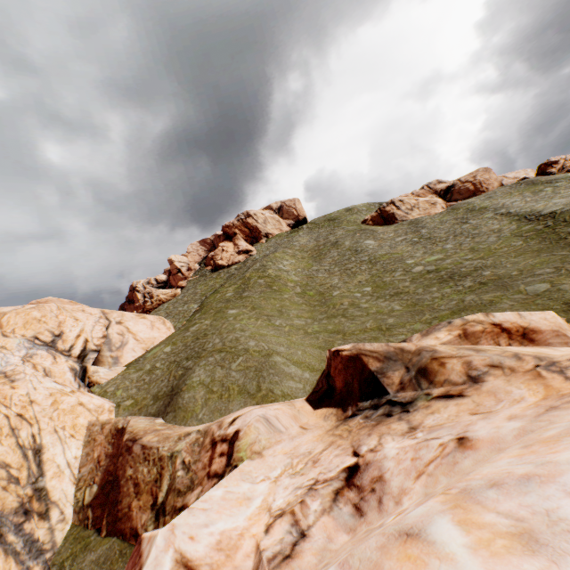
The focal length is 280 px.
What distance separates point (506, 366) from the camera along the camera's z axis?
848 centimetres

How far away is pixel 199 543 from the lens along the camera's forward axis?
18.6 feet

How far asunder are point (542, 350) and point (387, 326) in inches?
409

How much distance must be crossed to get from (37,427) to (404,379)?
17.2 m

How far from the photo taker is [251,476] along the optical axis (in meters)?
8.22

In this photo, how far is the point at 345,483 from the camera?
6797 mm

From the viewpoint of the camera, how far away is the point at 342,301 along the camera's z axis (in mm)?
29562

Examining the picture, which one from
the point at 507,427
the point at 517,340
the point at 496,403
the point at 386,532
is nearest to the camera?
the point at 386,532

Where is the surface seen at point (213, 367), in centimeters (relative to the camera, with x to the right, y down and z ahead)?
(-469, 538, 1862)

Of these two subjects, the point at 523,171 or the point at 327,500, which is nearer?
the point at 327,500

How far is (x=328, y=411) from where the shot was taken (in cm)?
1224

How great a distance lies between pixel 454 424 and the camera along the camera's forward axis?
22.9ft

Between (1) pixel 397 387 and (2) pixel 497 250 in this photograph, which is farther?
(2) pixel 497 250

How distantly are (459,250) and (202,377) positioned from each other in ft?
93.6

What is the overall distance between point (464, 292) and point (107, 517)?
80.9ft

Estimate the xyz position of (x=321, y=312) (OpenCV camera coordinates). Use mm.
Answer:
(3635, 2672, 28031)

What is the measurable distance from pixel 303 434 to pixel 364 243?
133 feet

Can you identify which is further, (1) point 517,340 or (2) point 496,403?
(1) point 517,340

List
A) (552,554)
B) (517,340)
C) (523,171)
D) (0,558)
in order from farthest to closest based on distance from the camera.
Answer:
(523,171)
(517,340)
(0,558)
(552,554)

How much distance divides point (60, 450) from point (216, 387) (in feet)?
26.1

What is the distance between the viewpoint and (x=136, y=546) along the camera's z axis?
265 inches

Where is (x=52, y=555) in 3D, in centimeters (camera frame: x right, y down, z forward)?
(-920, 1071, 1130)

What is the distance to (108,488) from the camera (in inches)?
506
